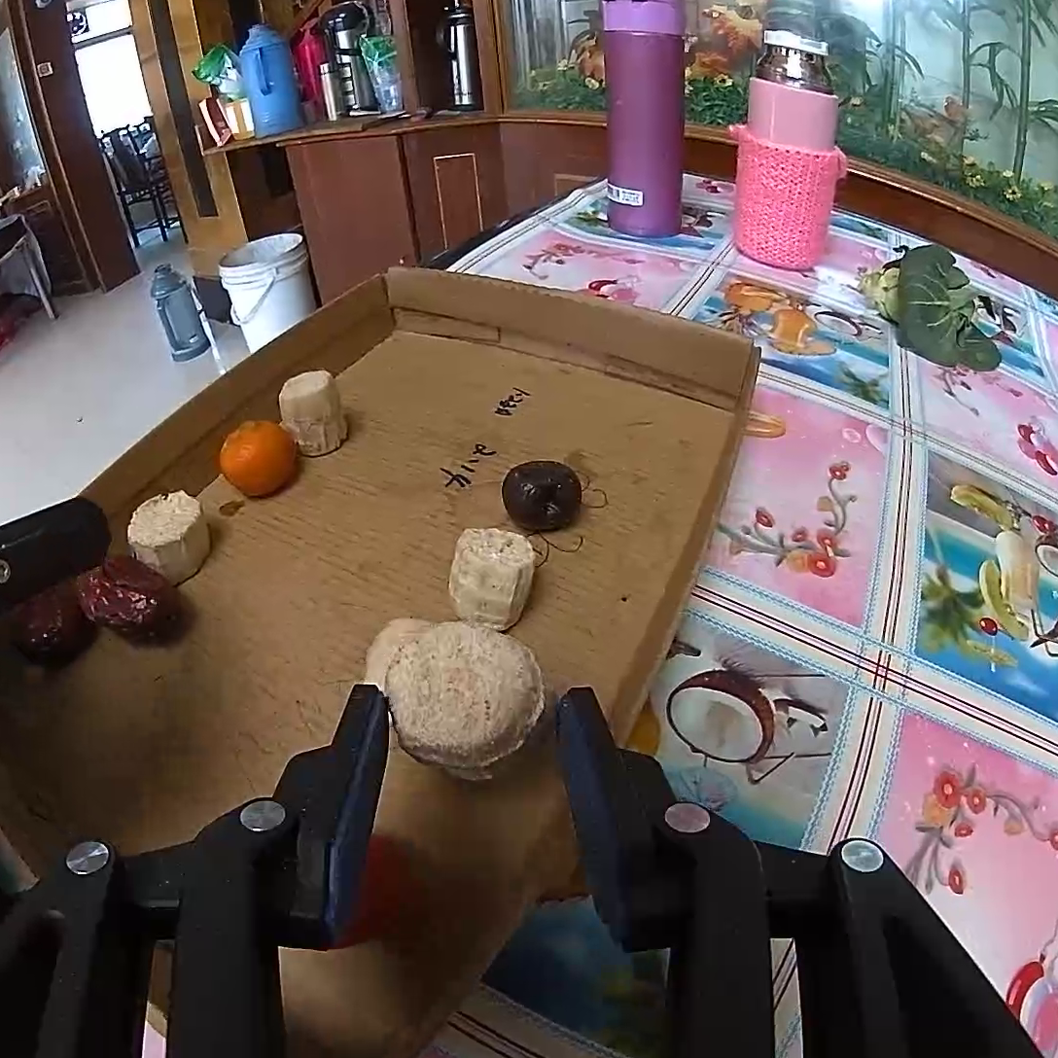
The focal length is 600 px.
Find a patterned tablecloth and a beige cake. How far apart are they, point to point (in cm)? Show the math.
Patterned tablecloth: at (817, 479), depth ~ 21.9 cm
Beige cake: at (464, 690), depth ~ 12.1 cm
Offset in the image plane ~ 15.8 cm
Depth offset = 21.9 - 12.1 = 9.8 cm
Distance = sqrt(offset in the image plane**2 + depth offset**2) = sqrt(15.8**2 + 9.8**2) = 18.6 cm
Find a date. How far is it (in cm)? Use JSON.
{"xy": [126, 598], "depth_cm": 18.0}
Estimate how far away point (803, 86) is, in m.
0.27
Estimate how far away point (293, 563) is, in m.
0.21
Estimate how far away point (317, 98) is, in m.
1.37
